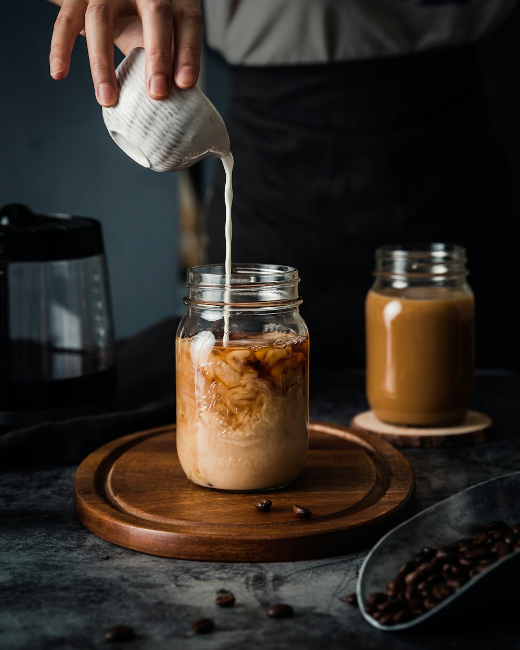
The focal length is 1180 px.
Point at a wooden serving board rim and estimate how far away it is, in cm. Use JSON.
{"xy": [239, 541], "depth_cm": 70.2}
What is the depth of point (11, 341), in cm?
99.1
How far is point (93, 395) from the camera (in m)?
0.955
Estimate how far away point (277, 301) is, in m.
0.790
